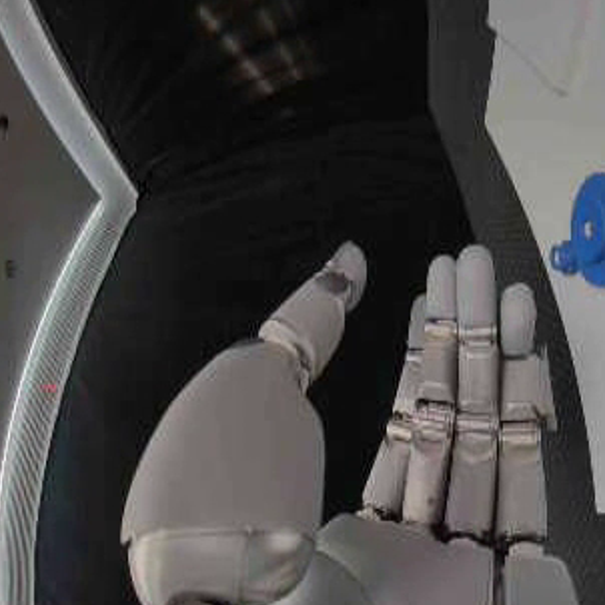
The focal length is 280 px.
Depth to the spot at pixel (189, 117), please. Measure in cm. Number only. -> 126.3
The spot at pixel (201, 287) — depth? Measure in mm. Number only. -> 1086
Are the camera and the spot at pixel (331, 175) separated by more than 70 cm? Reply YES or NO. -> YES
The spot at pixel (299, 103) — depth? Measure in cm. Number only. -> 121.5
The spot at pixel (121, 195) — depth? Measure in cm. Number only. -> 143.0
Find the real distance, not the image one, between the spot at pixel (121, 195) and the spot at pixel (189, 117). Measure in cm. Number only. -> 56.1
